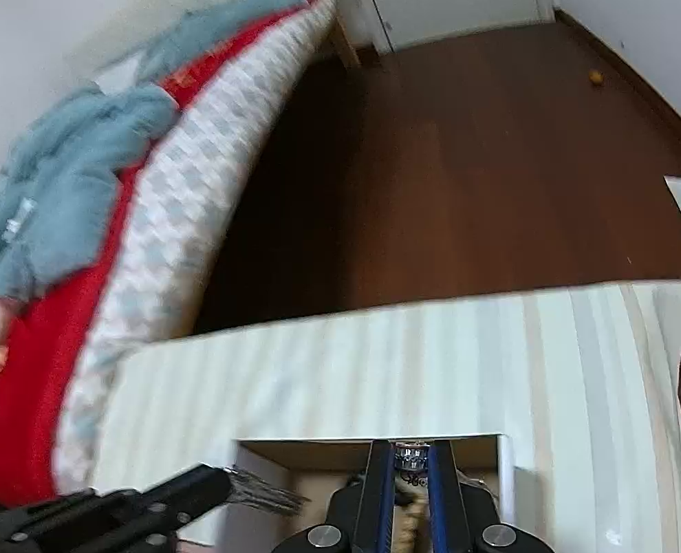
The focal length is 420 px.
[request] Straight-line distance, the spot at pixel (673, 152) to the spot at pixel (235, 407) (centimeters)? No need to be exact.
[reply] 127 cm
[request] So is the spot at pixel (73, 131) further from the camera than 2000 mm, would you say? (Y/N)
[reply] N
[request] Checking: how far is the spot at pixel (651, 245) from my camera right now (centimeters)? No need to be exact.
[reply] 77 cm
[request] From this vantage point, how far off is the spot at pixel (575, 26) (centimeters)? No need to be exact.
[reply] 151 cm
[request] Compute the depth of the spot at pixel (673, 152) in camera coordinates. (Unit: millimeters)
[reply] 908 mm
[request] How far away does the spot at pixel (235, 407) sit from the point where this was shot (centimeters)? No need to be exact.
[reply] 37 cm
